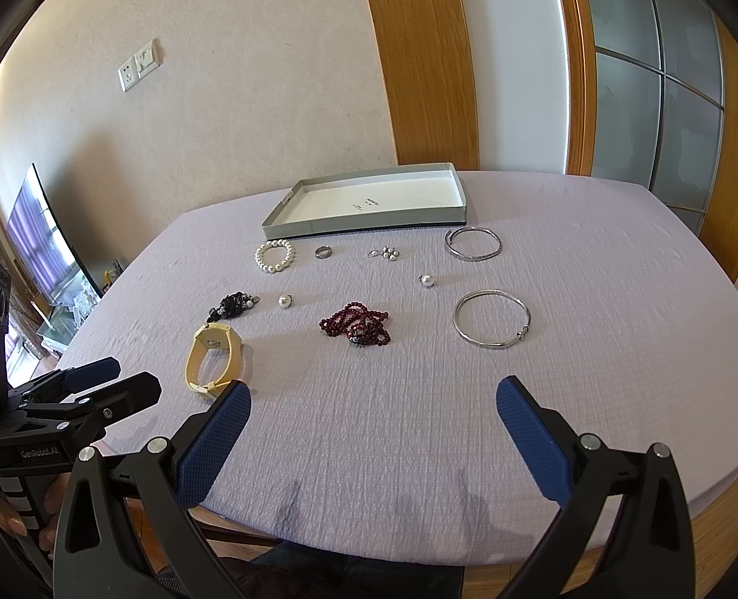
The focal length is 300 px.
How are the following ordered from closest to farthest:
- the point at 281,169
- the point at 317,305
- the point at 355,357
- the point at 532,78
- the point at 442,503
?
the point at 442,503, the point at 355,357, the point at 317,305, the point at 532,78, the point at 281,169

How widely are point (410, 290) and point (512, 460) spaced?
7.76 inches

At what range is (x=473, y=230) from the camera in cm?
36.9

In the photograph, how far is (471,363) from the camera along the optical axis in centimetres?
23.6

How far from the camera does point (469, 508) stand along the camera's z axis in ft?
0.505

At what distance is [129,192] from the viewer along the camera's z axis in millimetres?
692

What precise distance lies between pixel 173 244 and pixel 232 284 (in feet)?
1.007

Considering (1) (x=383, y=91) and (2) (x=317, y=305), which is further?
(1) (x=383, y=91)

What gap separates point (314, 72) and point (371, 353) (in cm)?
52.1

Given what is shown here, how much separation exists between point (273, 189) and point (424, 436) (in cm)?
63.3

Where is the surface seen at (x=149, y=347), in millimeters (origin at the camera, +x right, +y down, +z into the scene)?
(-300, 66, 321)

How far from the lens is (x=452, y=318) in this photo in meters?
0.274

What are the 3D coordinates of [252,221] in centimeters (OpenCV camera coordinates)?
(-22.0, -14.6, 51.6)

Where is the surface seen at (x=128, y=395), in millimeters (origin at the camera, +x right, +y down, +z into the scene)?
(-127, 51, 112)

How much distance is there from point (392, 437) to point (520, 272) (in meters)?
0.222

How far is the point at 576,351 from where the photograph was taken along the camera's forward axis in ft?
0.714

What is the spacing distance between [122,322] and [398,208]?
0.506 meters

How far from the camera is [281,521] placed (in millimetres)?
164

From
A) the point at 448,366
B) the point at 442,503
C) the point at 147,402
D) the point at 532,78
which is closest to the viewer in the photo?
the point at 147,402

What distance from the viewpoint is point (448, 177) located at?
0.494 metres

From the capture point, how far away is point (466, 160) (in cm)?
50.9

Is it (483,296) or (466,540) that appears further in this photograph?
(483,296)

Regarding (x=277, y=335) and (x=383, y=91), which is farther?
(x=383, y=91)
